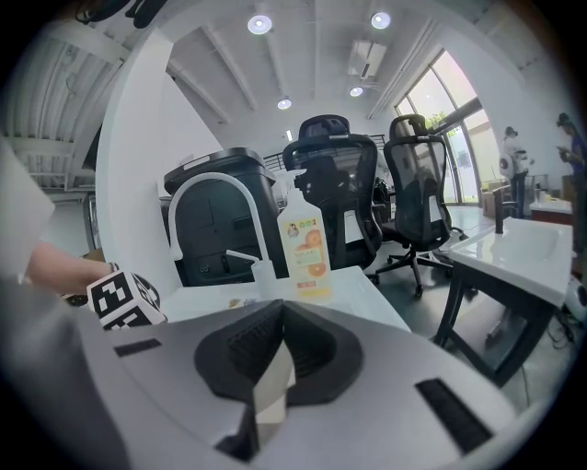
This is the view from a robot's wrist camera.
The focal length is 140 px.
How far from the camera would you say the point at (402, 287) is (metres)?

Depth: 0.883 m.

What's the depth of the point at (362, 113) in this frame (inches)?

Around 170.2 in.

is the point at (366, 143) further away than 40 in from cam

no

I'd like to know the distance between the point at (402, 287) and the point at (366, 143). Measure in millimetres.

It's about 1030 mm.

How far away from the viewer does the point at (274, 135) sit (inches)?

181.5 in.

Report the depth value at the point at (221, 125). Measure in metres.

Estimated at 3.956 m.

